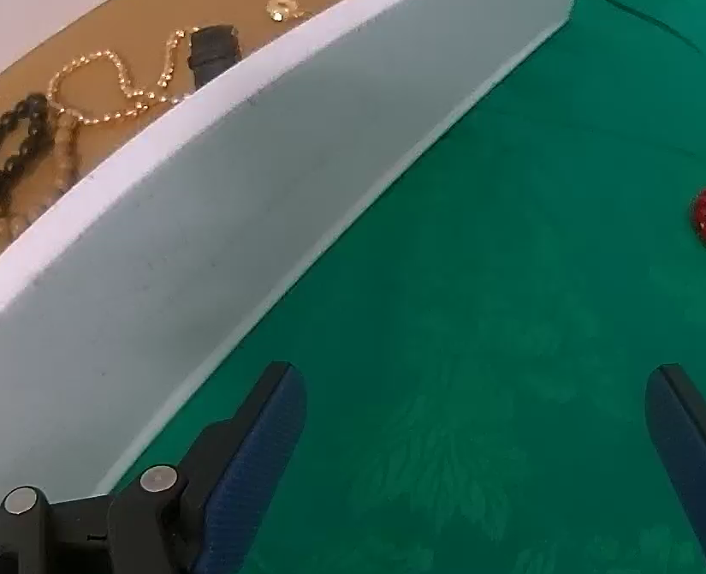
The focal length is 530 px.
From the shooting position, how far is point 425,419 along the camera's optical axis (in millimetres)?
186

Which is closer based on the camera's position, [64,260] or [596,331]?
[64,260]

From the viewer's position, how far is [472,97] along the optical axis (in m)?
0.265

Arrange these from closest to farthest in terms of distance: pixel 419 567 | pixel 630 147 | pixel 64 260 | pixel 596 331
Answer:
pixel 64 260, pixel 419 567, pixel 596 331, pixel 630 147

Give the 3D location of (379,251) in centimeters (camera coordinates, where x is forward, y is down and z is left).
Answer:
(22.4, -1.5, -1.1)

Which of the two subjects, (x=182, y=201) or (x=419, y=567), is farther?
(x=419, y=567)

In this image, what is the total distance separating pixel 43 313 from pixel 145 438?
85 millimetres

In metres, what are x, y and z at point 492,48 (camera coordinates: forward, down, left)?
(0.248, -0.124, -0.069)

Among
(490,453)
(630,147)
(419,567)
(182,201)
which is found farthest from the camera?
(630,147)

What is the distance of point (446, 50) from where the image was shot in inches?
8.22

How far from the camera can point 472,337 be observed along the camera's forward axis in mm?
201

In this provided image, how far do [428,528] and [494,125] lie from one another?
201mm

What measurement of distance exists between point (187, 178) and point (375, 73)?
8.2 cm

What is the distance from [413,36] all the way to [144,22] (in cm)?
24.9

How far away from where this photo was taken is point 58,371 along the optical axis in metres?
0.127

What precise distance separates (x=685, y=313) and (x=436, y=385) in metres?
0.116

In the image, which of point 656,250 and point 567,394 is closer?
point 567,394

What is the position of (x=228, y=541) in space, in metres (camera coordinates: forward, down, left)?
(0.076, 0.040, 0.021)

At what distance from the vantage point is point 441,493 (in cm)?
17.1

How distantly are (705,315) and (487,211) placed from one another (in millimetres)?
113

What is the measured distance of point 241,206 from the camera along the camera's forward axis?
160mm

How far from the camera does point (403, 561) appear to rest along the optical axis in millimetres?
158

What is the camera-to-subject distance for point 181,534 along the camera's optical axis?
2.86 inches
